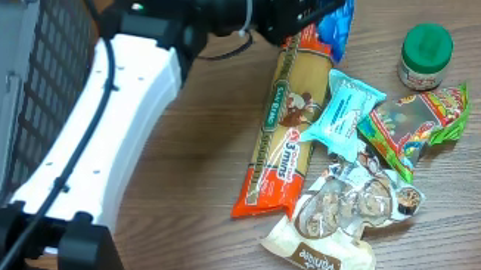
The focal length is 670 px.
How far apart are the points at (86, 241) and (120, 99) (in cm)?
12.5
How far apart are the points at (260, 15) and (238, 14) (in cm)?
2.5
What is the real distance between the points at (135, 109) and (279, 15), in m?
0.208
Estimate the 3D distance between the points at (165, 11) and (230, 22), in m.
0.104
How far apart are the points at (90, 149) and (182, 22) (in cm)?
14.3
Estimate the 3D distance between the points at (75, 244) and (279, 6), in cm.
32.4
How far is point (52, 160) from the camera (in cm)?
47.5
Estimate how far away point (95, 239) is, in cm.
42.9
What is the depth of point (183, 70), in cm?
59.1
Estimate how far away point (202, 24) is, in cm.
60.6
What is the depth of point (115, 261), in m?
0.461
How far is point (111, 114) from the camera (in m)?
0.501
